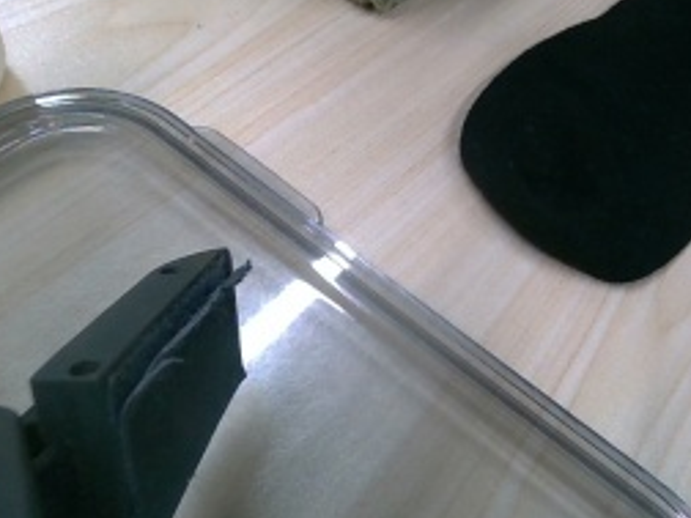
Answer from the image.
The tray at (409, 324) has a depth from the camera of one hundred forty-three millimetres.
Comparing the bare table at (286, 89) and pixel (352, 349), the smaller distance from the camera belongs to pixel (352, 349).
From the viewpoint of this photo, pixel (664, 47) is two hundred ten millimetres away.
Relative to the camera, pixel (360, 437) sits at a depth of one hundred twenty-nine millimetres.
The picture puts pixel (588, 154) at a depth of one hundred seventy-seven millimetres.
